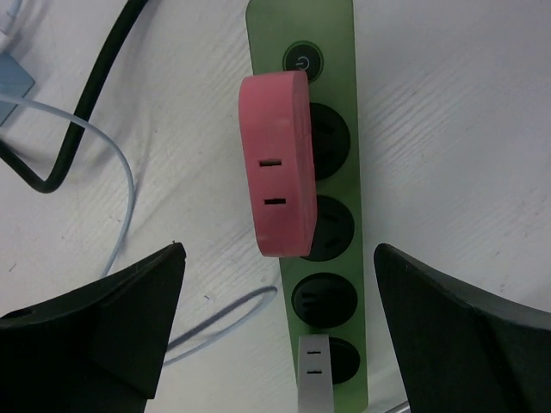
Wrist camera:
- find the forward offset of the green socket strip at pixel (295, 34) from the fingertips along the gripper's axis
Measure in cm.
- Close to 6.8 centimeters.
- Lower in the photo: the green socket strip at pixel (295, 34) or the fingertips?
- In the photo, the fingertips appear lower than the green socket strip at pixel (295, 34).
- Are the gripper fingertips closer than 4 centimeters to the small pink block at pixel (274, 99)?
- no
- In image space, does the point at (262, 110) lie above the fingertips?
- Yes.
